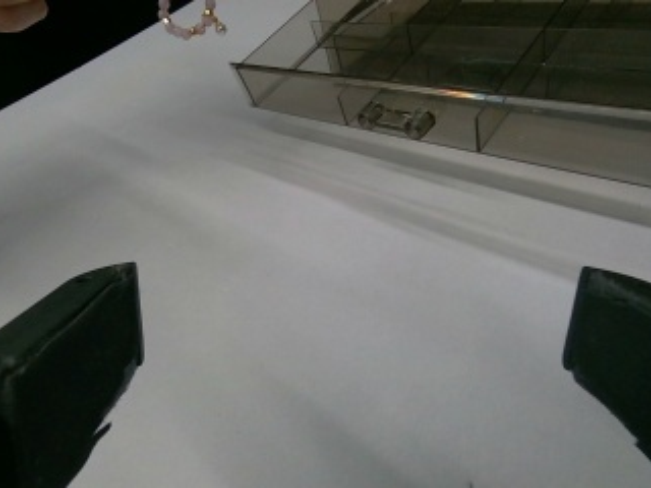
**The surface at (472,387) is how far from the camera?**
about 6.0 in

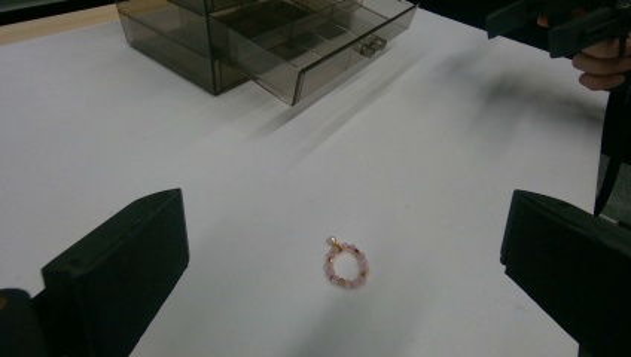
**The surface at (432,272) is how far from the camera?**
about 7.9 in

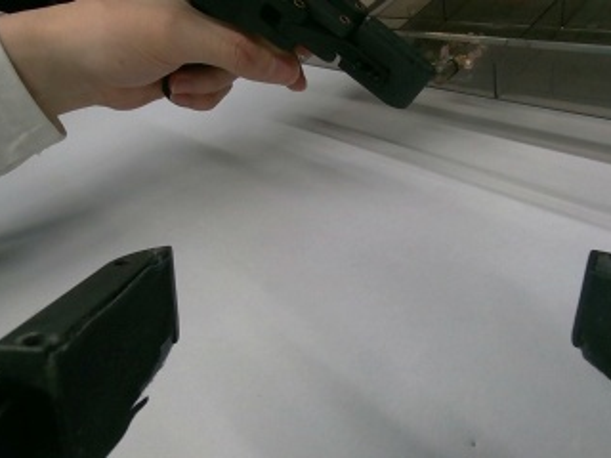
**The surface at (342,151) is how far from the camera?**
about 10.3 in

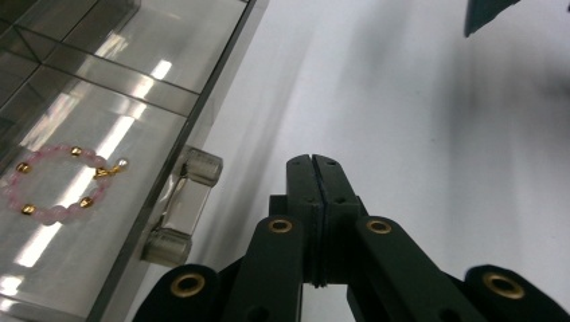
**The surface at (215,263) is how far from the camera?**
about 4.8 in

